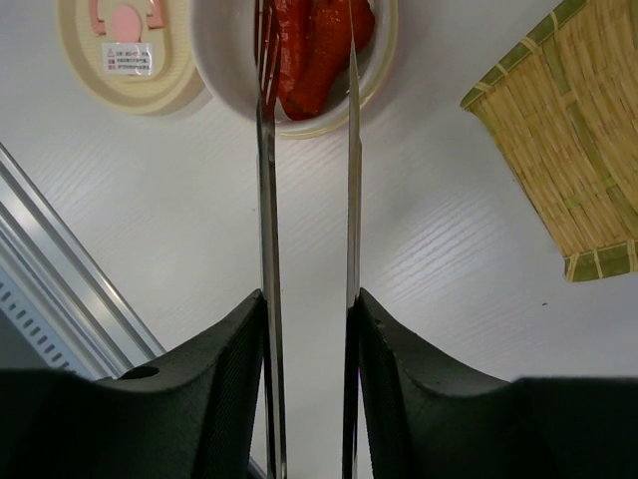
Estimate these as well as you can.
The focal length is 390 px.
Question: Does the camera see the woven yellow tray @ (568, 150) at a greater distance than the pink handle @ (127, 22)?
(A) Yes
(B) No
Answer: B

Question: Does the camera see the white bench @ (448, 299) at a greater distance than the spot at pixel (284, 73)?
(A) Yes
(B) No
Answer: A

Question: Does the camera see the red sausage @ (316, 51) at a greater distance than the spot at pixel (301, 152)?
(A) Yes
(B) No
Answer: B

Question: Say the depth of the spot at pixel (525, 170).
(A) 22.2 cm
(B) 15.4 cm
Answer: A

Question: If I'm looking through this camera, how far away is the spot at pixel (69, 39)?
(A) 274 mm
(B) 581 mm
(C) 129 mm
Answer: A

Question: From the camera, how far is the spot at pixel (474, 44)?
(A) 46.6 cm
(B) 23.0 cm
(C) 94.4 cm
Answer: B

